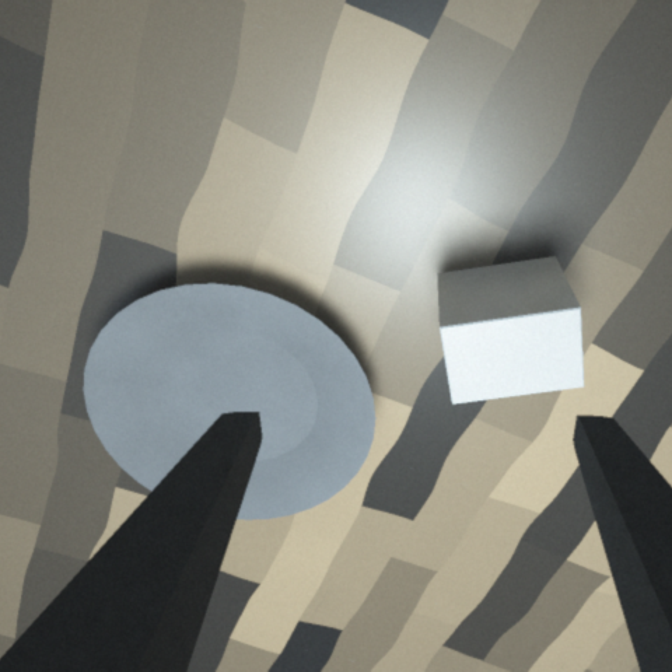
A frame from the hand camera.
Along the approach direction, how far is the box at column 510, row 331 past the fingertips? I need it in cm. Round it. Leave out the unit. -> 19
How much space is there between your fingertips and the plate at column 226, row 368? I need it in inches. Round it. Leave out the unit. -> 13
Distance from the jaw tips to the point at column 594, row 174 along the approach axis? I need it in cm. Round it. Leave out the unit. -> 26
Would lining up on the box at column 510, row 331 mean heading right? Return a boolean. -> True
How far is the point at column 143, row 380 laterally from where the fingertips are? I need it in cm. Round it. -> 18 to the left
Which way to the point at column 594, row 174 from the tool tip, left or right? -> right
